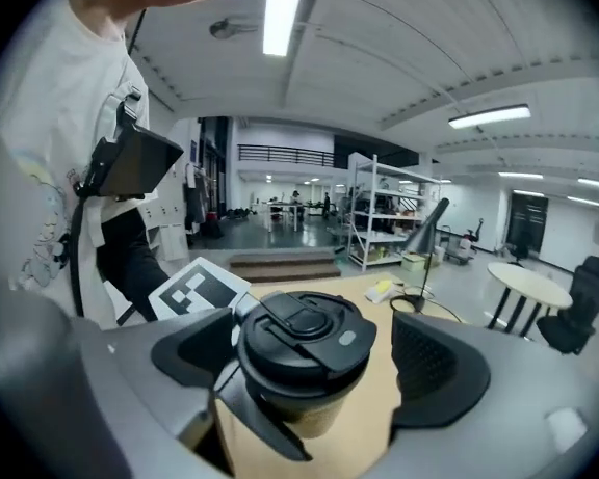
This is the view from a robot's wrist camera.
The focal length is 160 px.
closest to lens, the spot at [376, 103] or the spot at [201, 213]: The spot at [376, 103].
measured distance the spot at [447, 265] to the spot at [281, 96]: 4.42m.
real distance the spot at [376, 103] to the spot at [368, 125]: 0.55m.
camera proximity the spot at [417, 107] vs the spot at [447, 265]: The spot at [417, 107].
